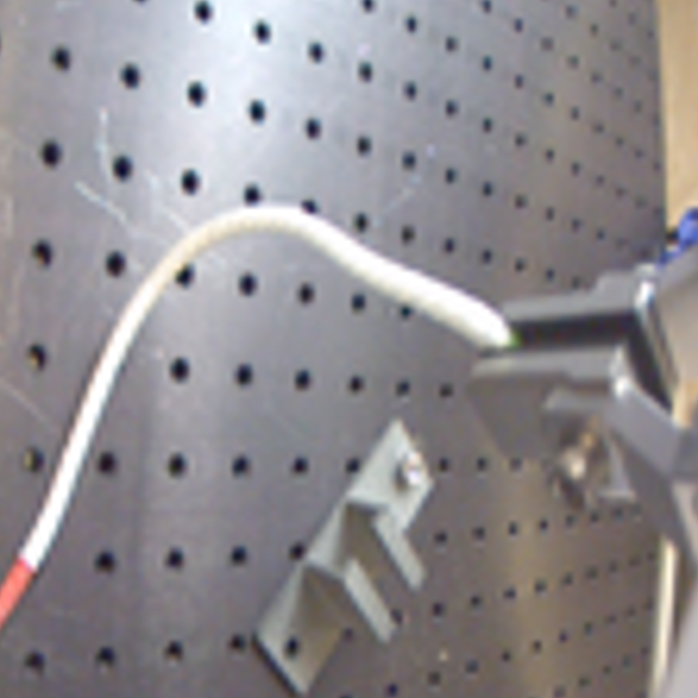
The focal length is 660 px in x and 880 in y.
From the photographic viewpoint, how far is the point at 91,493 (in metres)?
0.20

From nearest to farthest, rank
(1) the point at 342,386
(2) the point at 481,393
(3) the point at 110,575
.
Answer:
(2) the point at 481,393
(3) the point at 110,575
(1) the point at 342,386

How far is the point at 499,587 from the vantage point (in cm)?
31.3

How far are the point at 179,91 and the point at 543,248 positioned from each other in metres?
0.20

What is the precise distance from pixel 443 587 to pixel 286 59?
0.18 metres

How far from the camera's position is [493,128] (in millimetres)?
315

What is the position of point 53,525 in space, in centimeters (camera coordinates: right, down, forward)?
(-9.2, 4.1, 19.0)

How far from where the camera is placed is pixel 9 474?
18.6cm

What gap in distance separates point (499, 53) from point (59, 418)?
0.25 metres

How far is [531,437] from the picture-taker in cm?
12.6

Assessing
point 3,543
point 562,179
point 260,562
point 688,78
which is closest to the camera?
point 3,543

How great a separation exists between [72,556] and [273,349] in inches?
3.60

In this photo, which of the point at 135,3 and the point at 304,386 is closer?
the point at 135,3

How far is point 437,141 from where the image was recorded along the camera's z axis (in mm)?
292

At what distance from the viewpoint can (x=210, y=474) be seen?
0.744 feet

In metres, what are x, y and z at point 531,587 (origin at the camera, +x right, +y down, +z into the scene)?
(0.095, 0.093, 0.327)

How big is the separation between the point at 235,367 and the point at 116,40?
97 millimetres

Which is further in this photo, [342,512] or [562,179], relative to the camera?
[562,179]

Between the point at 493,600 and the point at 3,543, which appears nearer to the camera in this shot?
the point at 3,543

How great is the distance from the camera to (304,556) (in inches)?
9.80

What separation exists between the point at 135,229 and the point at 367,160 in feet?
0.33

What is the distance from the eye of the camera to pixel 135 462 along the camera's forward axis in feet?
0.69

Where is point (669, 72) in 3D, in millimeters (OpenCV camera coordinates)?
(476, -313, 876)
